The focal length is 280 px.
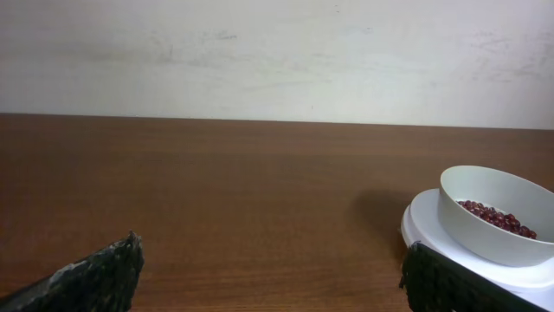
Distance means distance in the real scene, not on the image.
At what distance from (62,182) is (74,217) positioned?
8.8 cm

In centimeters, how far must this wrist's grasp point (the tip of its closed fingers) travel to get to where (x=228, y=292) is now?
19.9

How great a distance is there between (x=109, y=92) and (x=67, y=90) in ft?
0.272

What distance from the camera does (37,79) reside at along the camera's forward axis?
55.1cm

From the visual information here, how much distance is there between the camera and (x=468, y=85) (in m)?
0.618

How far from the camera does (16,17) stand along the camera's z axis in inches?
19.55

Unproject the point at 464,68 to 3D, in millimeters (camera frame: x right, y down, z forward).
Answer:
(401, -190, 598)

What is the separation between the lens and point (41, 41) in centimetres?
51.7

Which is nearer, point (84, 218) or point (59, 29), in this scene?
point (84, 218)

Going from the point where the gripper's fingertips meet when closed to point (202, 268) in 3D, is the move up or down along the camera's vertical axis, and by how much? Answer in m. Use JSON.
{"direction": "down", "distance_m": 0.080}

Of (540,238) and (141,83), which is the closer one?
(540,238)

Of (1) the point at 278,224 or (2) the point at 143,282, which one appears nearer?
(2) the point at 143,282

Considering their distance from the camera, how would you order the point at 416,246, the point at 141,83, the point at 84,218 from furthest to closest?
1. the point at 141,83
2. the point at 84,218
3. the point at 416,246

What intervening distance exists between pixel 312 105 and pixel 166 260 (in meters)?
0.439

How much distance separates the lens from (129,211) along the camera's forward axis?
0.350m

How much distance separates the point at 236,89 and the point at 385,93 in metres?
0.323

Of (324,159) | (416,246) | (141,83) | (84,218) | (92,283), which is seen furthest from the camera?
(141,83)

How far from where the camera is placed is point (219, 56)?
55.3cm

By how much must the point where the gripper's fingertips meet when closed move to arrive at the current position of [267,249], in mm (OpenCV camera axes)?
(-10, 69, 218)

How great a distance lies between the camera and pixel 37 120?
0.559 meters

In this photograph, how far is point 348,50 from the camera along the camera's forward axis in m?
0.564

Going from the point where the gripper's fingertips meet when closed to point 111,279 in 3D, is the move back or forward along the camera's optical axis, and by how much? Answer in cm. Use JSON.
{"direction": "back", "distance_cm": 1.8}

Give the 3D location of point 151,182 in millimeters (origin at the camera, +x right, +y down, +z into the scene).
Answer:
(-184, 38, 406)

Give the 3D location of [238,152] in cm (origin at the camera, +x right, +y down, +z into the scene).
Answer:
(-6.9, -0.8, 49.9)

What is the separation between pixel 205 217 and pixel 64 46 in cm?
45.7

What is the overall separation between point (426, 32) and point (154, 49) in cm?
53.6

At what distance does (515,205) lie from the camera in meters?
0.312
